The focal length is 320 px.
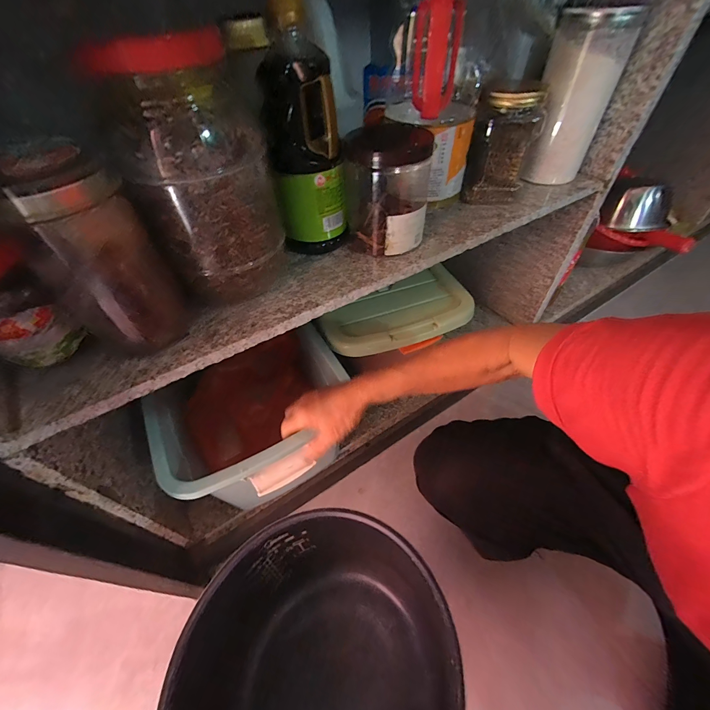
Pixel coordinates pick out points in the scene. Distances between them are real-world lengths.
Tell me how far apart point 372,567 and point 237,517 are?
0.290 m

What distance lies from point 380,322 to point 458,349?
22.0 cm

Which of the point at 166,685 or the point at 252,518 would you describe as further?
the point at 252,518

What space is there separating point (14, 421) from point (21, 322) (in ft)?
0.275

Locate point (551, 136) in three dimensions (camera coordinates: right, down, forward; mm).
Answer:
(297, -331, 483)

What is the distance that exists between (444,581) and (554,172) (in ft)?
2.342

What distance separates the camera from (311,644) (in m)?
0.345

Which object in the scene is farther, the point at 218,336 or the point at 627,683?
the point at 627,683

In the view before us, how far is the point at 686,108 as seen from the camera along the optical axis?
2.580ft

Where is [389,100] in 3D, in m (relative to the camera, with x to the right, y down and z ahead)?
(0.048, -0.357, 0.450)

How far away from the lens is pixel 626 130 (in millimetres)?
491

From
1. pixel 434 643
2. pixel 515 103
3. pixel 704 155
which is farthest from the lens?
pixel 704 155

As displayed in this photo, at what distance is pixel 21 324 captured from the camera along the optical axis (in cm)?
26.1

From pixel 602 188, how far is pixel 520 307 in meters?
0.299

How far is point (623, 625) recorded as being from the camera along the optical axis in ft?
1.606

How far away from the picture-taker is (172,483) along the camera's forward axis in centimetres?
38.1

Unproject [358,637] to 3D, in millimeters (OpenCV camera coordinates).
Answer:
(3, 306, 347)

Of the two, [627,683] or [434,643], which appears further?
[627,683]

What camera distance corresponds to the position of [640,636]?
1.573 feet

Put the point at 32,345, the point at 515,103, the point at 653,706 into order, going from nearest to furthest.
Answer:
1. the point at 32,345
2. the point at 515,103
3. the point at 653,706

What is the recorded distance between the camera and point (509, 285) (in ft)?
2.575

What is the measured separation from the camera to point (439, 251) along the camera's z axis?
1.359ft

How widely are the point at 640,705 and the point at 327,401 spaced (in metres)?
0.614
